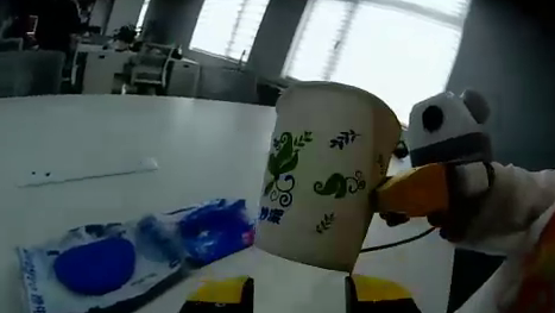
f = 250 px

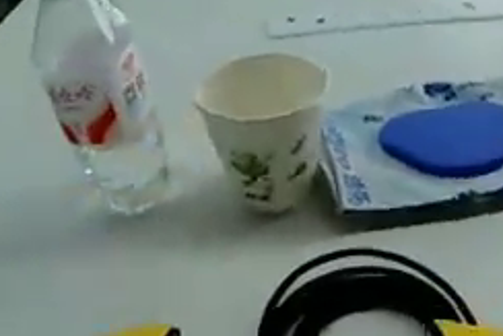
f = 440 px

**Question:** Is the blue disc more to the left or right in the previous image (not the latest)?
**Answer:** left

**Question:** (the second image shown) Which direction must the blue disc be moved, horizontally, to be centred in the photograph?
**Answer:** left

